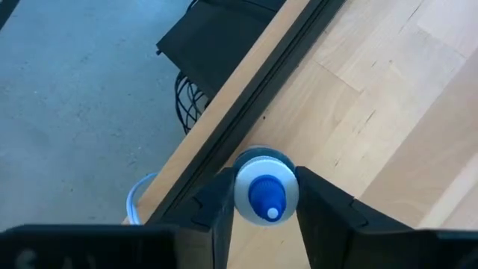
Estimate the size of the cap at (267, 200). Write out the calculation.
Physical span: about 1.6 cm
Opposite edges: (267, 175), (267, 220)
Apparent span = 220 - 175 = 45 px
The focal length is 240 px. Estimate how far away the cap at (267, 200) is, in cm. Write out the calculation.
Distance from the camera = focal length * physical span / apparent span = 240 * 1.6 / 45 = 8.5 cm
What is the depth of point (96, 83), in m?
1.057
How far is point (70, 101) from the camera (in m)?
1.064
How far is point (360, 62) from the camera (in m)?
0.185
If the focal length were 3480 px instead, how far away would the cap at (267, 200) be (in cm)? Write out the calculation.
Distance from the camera = focal length * physical span / apparent span = 3480 * 1.6 / 45 = 123.7 cm
